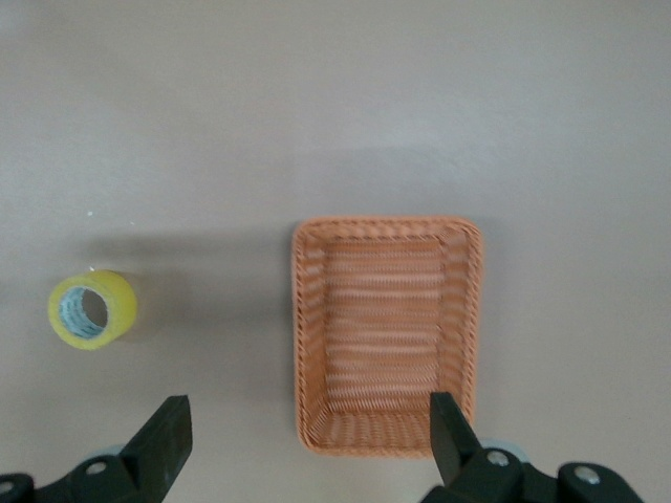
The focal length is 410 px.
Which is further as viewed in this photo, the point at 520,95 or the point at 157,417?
the point at 520,95

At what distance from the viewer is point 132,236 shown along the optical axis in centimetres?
59.6

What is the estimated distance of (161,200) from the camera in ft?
1.919

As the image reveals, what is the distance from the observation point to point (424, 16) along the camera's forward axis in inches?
20.80

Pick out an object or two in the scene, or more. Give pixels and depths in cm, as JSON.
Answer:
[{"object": "tape", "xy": [92, 310], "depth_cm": 60.7}, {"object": "brown basket", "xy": [387, 333], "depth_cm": 59.6}]

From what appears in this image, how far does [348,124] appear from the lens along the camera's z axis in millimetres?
555

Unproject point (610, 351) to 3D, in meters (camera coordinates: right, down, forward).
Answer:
(0.395, 0.143, 0.583)

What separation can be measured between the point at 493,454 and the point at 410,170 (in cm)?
48.7

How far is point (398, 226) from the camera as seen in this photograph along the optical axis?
1.710ft

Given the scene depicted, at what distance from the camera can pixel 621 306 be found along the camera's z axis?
0.572 meters

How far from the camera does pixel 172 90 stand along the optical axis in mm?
561

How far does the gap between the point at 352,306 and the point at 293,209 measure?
0.165 meters

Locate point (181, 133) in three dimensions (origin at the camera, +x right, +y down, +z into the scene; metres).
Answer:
(-0.220, -0.168, 0.569)

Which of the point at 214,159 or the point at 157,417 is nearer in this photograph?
the point at 157,417

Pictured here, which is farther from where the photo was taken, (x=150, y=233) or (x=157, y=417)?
(x=150, y=233)

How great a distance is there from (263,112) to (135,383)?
0.456 meters

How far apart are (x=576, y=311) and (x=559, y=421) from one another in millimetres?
171

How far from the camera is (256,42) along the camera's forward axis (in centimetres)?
54.5
